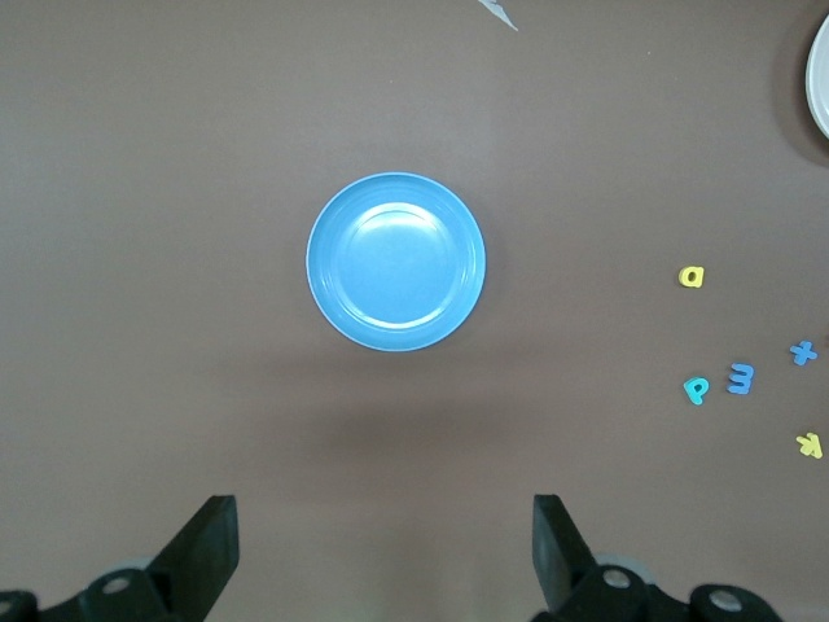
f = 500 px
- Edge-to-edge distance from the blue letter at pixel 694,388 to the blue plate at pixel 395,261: 281 millimeters
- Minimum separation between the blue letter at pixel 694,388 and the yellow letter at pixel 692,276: 111 millimeters
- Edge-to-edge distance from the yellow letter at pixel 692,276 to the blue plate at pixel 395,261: 232 millimeters
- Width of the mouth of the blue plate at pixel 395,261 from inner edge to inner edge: 184 millimeters
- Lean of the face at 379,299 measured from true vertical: 87°
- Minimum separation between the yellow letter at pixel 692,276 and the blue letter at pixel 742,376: 108 millimeters
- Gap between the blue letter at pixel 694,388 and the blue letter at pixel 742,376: 27 millimeters
